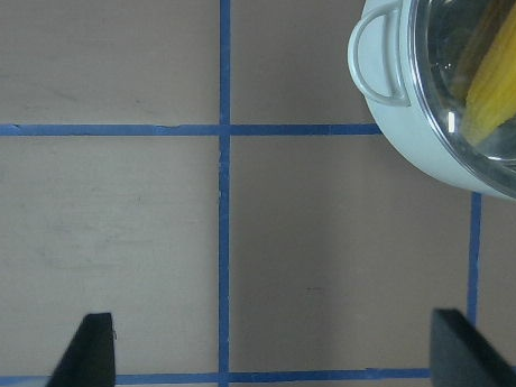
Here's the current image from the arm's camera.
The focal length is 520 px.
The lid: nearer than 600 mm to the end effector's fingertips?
yes
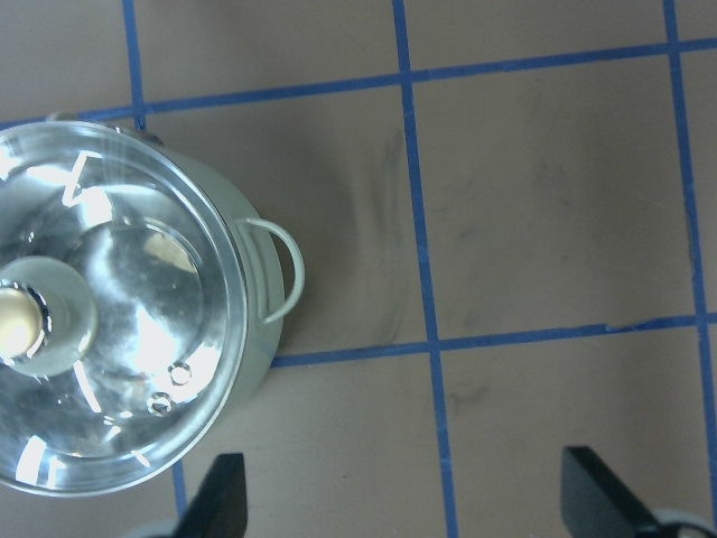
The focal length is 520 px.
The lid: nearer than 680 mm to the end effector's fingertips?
yes
